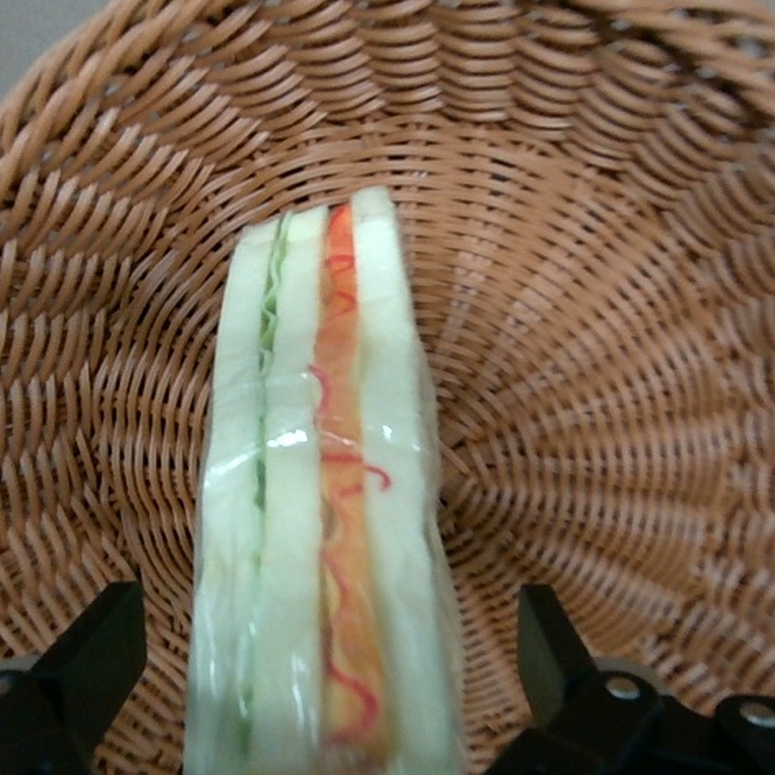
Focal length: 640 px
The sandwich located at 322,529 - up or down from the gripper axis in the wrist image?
Up
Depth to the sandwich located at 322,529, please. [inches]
5.1 inches
